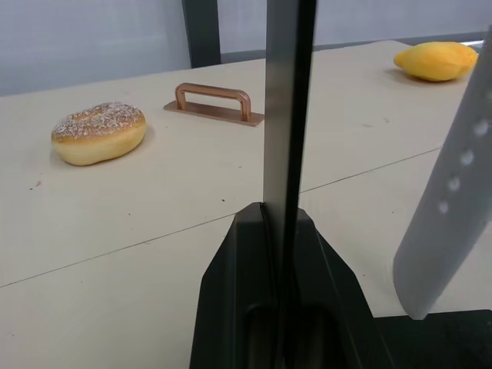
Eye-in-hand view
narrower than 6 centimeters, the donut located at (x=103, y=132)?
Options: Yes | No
No
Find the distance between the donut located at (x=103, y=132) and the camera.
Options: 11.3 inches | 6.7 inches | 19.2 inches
11.3 inches
